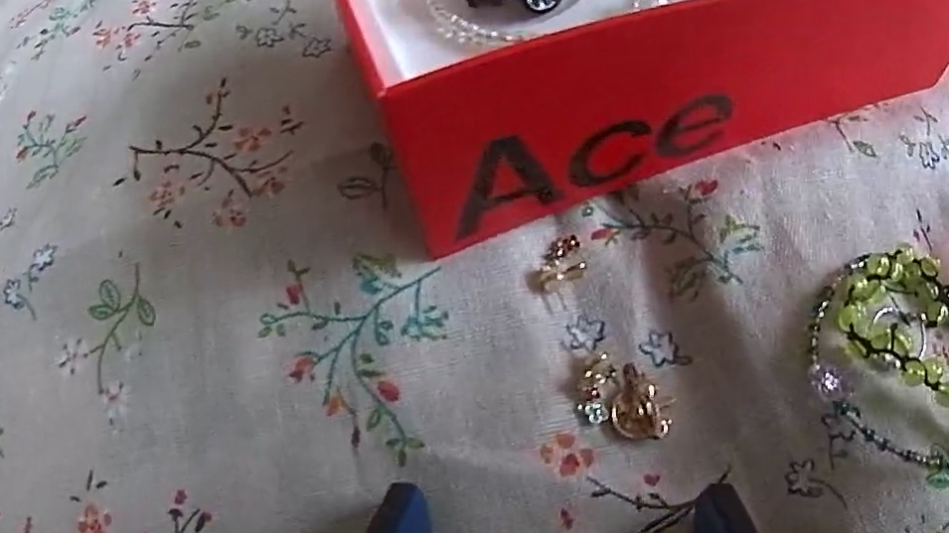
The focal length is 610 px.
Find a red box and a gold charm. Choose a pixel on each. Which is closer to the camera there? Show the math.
Red box: pixel (509, 135), depth ≈ 11.3 cm
Gold charm: pixel (635, 408), depth ≈ 13.4 cm
Comparison: 11.3 < 13.4
Answer: red box
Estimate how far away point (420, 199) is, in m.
0.120
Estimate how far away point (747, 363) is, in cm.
13.4
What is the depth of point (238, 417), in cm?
12.7
